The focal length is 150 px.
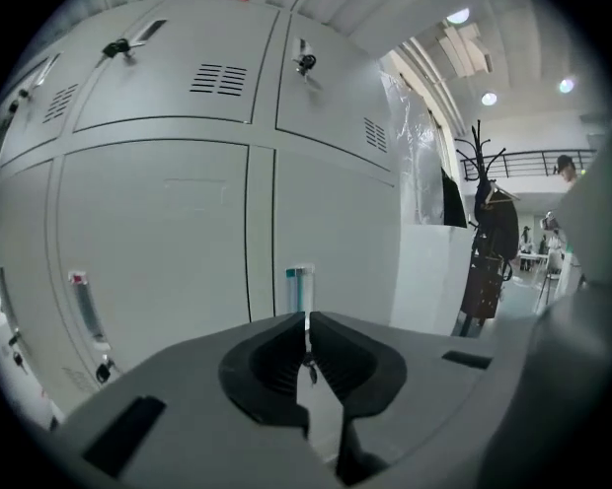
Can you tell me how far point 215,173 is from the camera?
0.445 feet

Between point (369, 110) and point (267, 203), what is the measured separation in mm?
309

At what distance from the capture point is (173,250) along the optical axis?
4.90 inches

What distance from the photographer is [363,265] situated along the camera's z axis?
25.7 cm

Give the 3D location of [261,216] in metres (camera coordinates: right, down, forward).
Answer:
(-0.052, -0.032, 0.166)

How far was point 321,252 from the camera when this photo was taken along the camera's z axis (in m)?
0.210

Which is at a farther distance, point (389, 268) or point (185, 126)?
point (389, 268)

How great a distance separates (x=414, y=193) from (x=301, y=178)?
461mm

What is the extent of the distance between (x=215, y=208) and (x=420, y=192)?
0.605 meters

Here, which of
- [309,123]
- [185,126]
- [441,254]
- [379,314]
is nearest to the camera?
[185,126]

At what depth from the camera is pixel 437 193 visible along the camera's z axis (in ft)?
1.573

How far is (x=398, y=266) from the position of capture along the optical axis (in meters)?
0.315

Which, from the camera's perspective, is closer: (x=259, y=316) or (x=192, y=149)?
(x=192, y=149)

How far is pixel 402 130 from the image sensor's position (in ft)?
1.308

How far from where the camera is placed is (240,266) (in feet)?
0.526

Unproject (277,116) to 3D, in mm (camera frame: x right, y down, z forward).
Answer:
(-37, -168, 157)

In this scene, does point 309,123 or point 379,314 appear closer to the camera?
point 309,123

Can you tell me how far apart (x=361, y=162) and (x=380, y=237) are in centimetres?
14.5

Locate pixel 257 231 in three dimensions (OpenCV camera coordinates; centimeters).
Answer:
(-5.6, -1.5, 16.5)

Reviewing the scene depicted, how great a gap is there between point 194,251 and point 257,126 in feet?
0.535

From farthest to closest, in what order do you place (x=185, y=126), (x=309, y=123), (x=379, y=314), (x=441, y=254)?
1. (x=379, y=314)
2. (x=441, y=254)
3. (x=309, y=123)
4. (x=185, y=126)

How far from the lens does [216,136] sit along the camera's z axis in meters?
0.129

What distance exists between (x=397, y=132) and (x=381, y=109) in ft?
0.659
